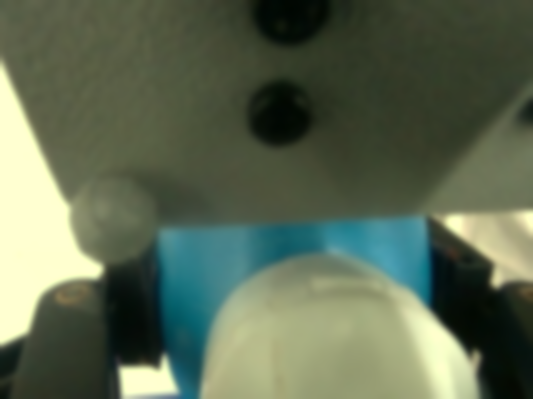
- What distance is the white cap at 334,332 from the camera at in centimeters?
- 5.3 cm
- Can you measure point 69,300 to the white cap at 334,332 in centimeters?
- 4.9 cm
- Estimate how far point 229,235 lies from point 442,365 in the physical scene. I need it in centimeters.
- 4.0 cm
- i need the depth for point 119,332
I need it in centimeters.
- 7.4 cm
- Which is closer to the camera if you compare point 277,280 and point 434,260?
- point 277,280
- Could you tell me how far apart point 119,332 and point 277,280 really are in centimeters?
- 3.8 cm
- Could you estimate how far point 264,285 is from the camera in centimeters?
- 6.0 cm
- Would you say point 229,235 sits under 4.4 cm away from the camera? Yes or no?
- no
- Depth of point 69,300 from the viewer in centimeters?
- 6.6 cm
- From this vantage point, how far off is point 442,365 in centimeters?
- 5.4 cm
